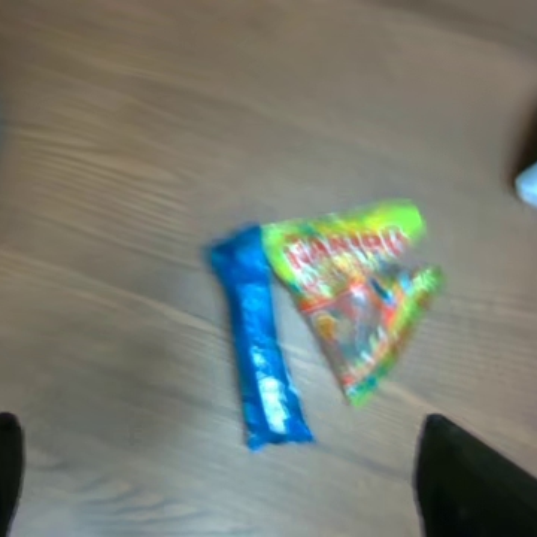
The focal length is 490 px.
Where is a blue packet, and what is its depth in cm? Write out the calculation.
Location: (276, 425)
Opposite edges: (229, 237), (280, 441)
Size in pixels = √((280 - 229)² + (441 - 237)²) = 210 px
Physical size ≈ 18.2 cm
Depth = focal length × physical size / size in pixels = 490 × 18.2 / 210 = 42.5 cm
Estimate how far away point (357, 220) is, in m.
0.444
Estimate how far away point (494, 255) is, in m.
0.472
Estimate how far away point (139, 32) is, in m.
0.489
